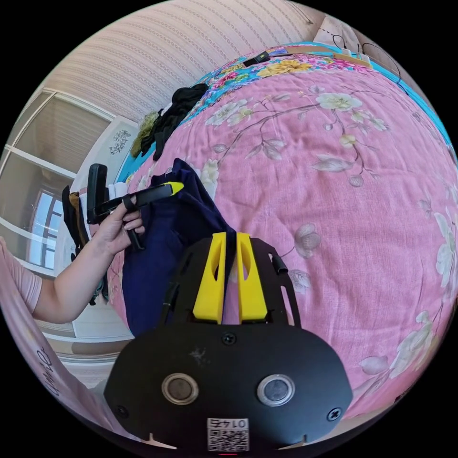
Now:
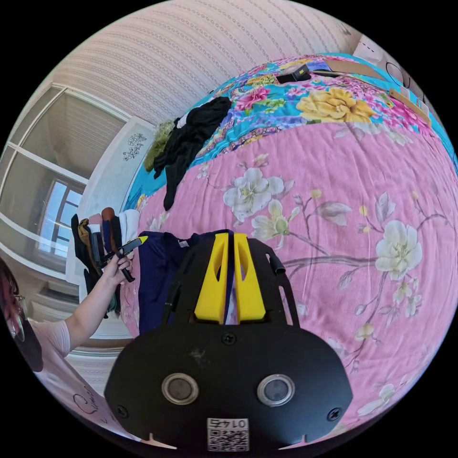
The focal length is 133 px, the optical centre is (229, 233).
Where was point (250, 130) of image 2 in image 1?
[223, 93]
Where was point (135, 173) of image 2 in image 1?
[121, 165]
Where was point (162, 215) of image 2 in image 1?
[151, 167]
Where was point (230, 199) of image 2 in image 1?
[210, 122]
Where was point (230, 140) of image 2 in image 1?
[208, 103]
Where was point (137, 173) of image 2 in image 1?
[123, 164]
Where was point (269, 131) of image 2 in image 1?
[236, 88]
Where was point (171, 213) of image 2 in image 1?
[161, 158]
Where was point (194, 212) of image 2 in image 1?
[181, 144]
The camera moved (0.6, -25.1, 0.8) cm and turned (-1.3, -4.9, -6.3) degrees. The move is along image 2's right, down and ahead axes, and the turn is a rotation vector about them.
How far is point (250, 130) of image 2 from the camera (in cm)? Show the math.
Same point in image 1: (223, 93)
Lens distortion: too large to triangulate
Depth ≈ 33.0 cm
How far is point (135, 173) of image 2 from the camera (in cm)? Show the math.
Same point in image 1: (121, 165)
Lens distortion: too large to triangulate
Depth ≈ 114.4 cm
